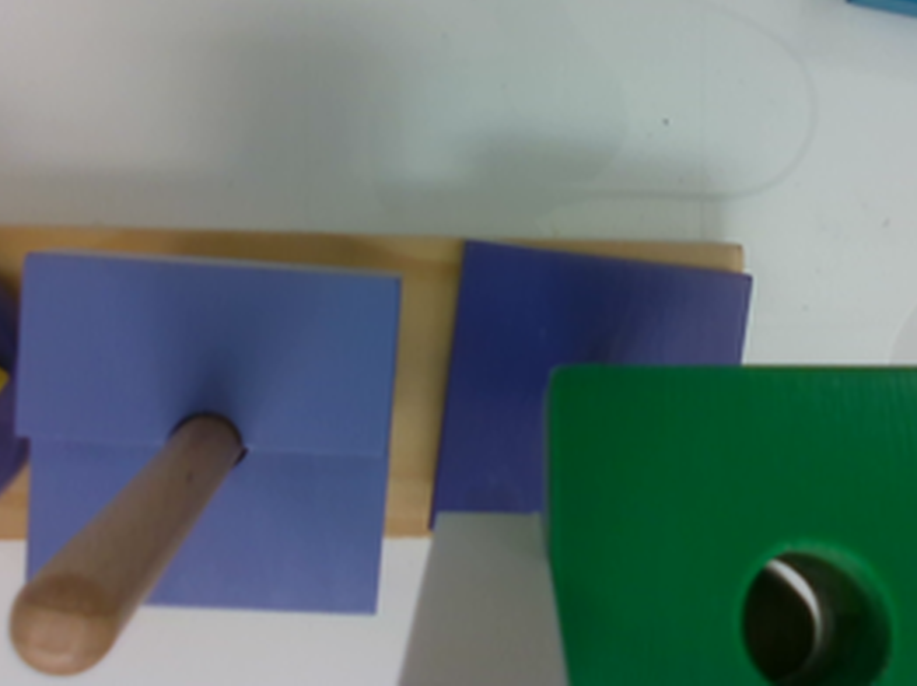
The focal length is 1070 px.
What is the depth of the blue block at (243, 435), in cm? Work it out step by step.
Actual size ~ 7.5 cm
Opposite edges: (19, 421), (386, 444)
Apparent size = sqrt((386 - 19)**2 + (444 - 421)**2) = 368 px
Depth = focal length * actual size / apparent size = 1070 * 7.5 / 368 = 21.8 cm
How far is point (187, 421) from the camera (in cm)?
22.5
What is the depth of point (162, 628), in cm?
31.8
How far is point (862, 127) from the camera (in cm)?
33.0
